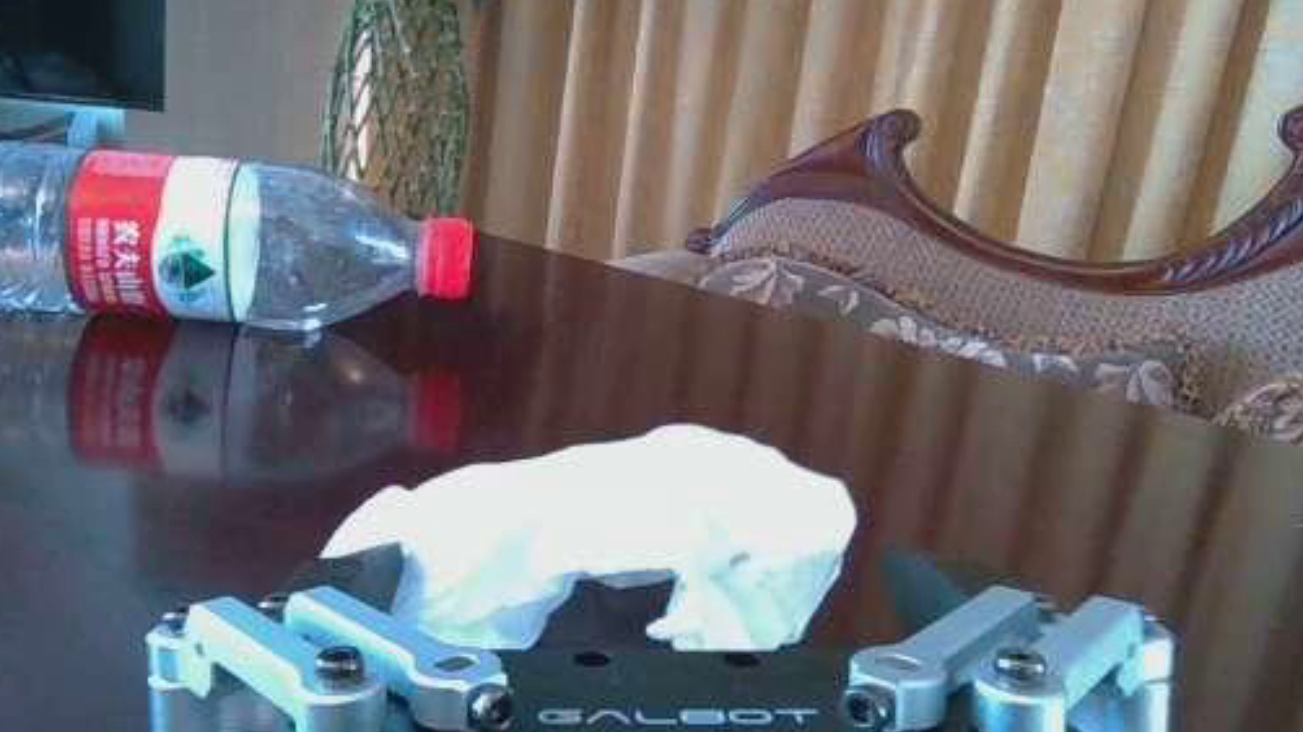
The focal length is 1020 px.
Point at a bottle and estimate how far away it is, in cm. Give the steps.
Pixel: (1, 224)
Opposite edges: (173, 316), (186, 155)
Apparent size = √((186 - 173)² + (316 - 155)²) = 162 px
Real size ≈ 6.0 cm
Depth = focal length · real size / apparent size = 1020 · 6.0 / 162 = 37.8 cm
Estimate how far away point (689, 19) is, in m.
2.418
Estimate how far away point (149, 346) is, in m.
0.362
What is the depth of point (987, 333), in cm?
144.7
